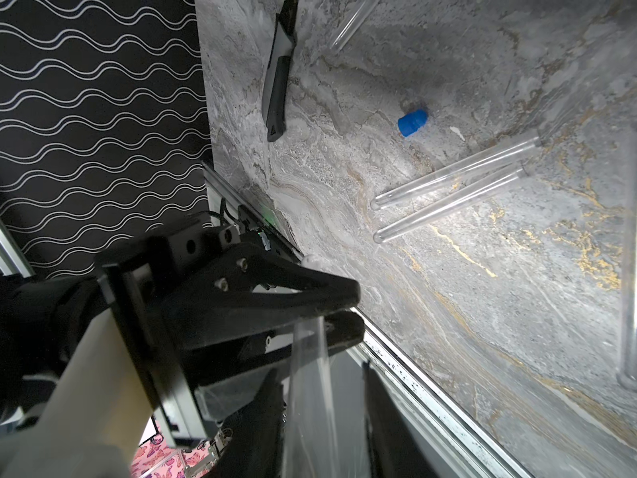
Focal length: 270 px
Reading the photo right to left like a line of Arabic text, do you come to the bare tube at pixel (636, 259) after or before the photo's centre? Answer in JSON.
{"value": "before"}
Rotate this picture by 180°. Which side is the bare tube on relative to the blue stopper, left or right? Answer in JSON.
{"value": "left"}
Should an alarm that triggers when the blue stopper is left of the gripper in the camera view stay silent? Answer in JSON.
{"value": "yes"}
